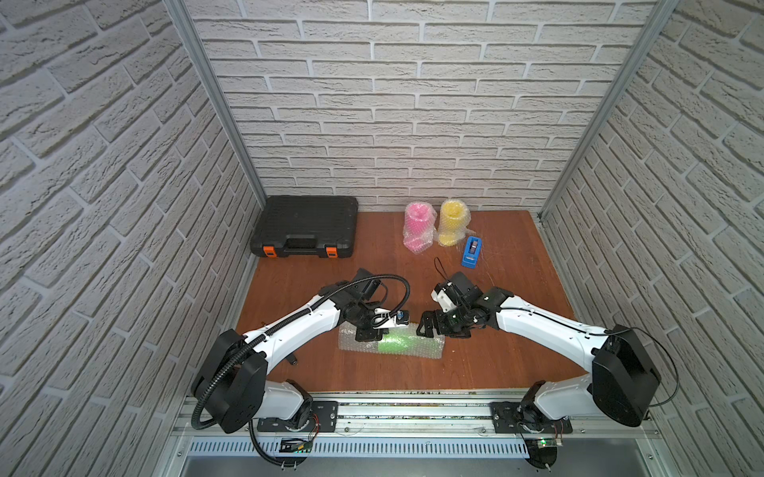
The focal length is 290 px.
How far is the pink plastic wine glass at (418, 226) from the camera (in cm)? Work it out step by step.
Actual size ~ 17.7 cm
Opposite edges: (416, 249), (420, 202)
Size in the image = sqrt((420 - 416)**2 + (249 - 202)**2) = 47 px
Depth = focal length * actual size / size in the image = 290 * 17.7 / 47 = 109.2 cm
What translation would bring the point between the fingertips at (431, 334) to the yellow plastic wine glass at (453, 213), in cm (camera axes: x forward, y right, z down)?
23.4, 11.2, -36.7
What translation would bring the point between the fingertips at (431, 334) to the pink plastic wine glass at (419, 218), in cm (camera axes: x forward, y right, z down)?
15.6, -2.1, -34.2
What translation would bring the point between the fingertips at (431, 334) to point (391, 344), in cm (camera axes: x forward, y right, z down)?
-0.9, -11.3, 2.5
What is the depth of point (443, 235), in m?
1.127
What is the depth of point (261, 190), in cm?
115.1
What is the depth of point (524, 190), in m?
1.183
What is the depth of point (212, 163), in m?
0.874
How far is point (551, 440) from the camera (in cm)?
72.5
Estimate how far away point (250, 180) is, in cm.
109.6
